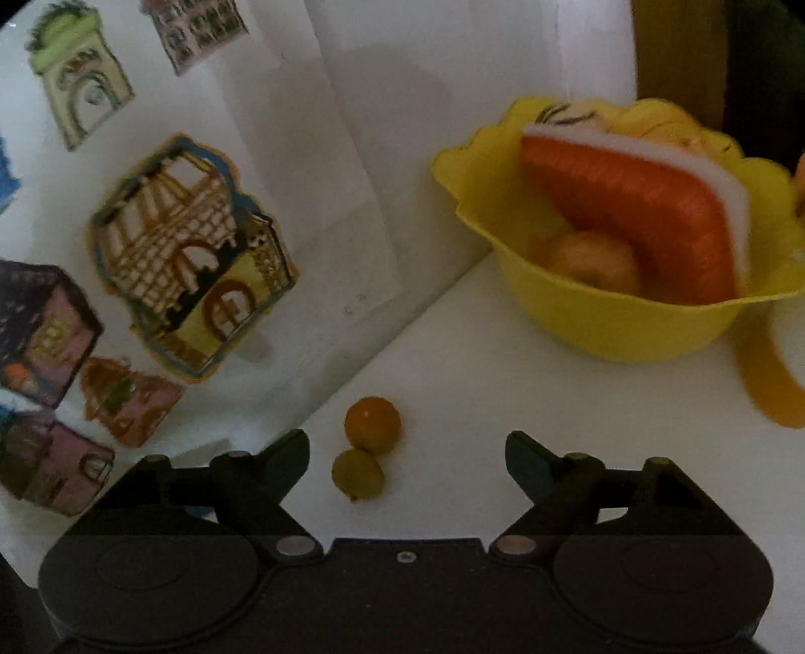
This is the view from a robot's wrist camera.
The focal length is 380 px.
### Check whether the yellow-green fruit @ (358, 474) measures more than 1 centimeter from side to side.
Yep.

### What's the 3D distance the small orange fruit @ (372, 424) to the peach-coloured fruit @ (594, 256)? Round it.
15 centimeters.

### How far does the watermelon-slice toy lie from the point of view of this shot? Round it.
13 centimeters.

